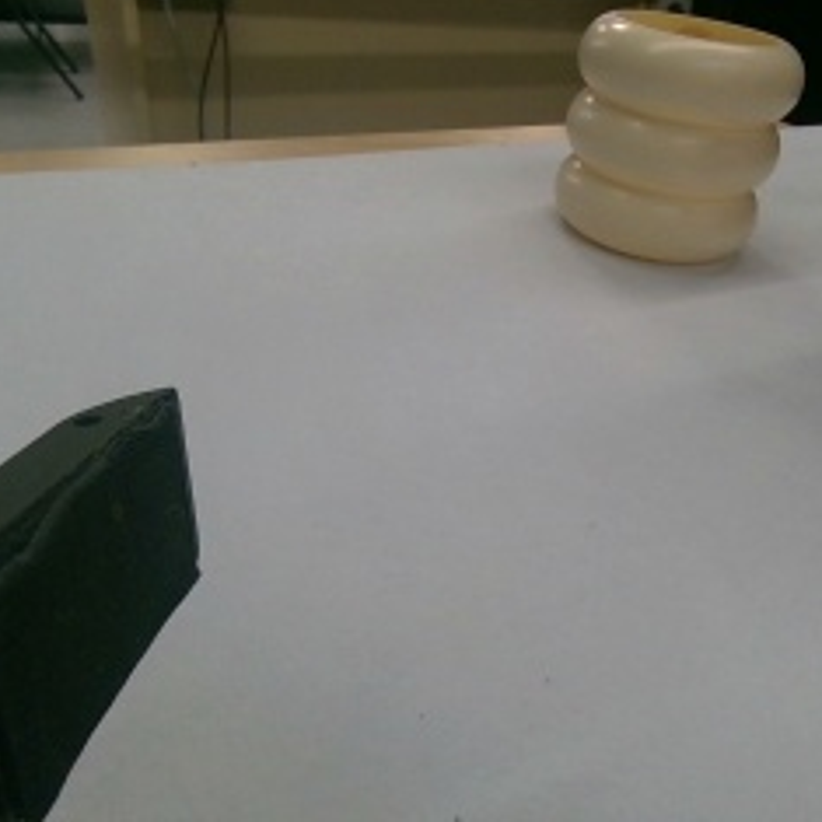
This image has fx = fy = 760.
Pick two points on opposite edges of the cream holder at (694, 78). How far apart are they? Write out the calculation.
Actual size ≈ 9.7 cm
Opposite edges: (567, 118), (773, 158)
Apparent size = √((773 - 567)² + (158 - 118)²) = 210 px
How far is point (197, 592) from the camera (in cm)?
18.0
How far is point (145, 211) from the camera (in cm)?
35.2
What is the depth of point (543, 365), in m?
0.282
